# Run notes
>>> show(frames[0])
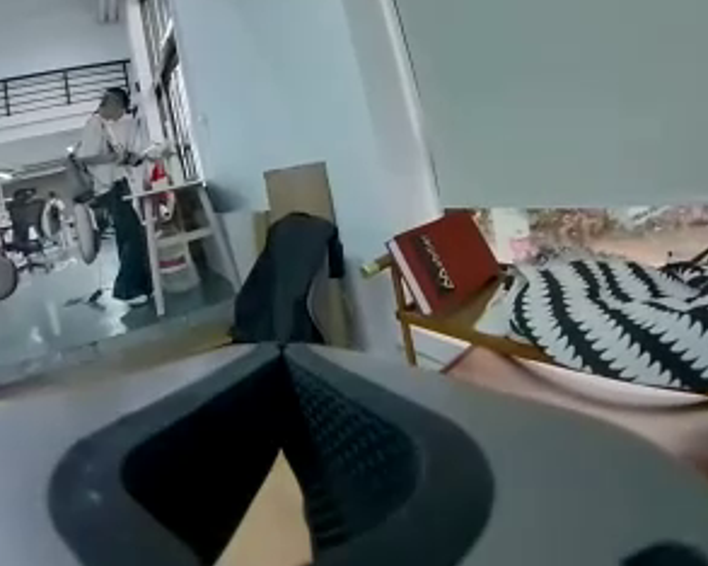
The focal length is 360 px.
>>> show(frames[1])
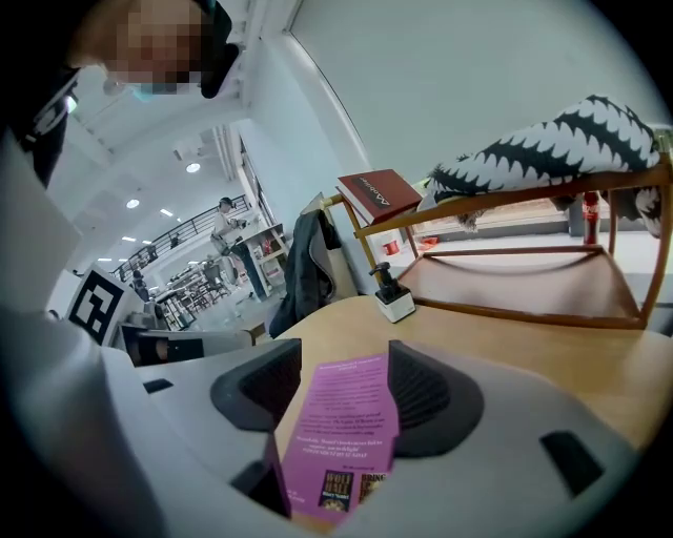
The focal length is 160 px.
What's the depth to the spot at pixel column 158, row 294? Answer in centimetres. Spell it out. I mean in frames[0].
Two hundred four centimetres.
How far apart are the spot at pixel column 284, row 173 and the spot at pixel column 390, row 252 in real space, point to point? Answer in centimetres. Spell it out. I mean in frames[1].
One hundred forty-five centimetres.
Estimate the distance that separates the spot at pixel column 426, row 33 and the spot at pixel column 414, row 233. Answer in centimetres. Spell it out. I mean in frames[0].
Seventy-two centimetres.
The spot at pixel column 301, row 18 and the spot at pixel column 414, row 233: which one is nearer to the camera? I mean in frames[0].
The spot at pixel column 414, row 233.
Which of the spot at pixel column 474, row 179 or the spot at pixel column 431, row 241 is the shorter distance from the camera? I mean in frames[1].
The spot at pixel column 474, row 179.
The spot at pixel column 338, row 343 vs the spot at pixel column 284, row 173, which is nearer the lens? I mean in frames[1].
The spot at pixel column 338, row 343.
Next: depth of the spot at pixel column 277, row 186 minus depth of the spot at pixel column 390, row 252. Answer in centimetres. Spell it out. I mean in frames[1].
One hundred six centimetres.
